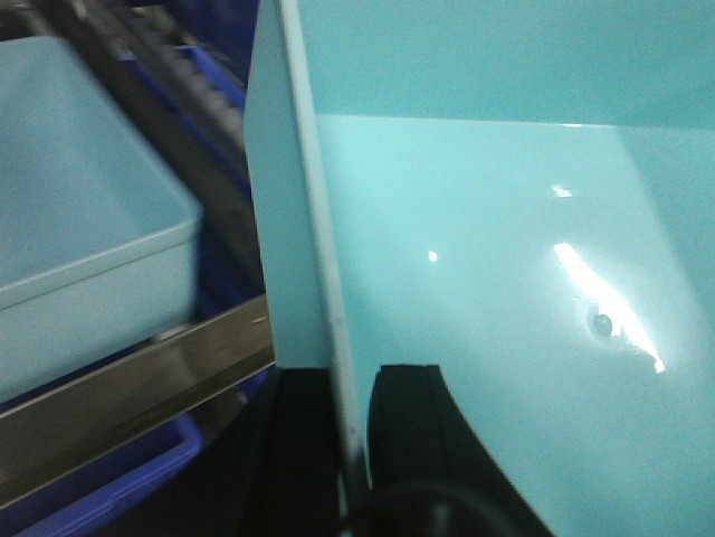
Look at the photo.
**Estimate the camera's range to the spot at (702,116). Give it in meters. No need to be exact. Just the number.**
0.28

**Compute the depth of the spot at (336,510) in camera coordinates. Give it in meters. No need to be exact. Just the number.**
0.07

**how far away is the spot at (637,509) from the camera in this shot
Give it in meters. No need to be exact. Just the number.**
0.21

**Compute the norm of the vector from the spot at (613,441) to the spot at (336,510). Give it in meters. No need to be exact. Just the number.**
0.19

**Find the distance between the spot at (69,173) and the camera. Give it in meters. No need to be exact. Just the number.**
0.49

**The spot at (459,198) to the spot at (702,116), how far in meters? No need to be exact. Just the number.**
0.14

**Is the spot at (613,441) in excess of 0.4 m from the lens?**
No

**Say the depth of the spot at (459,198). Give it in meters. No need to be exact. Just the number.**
0.24

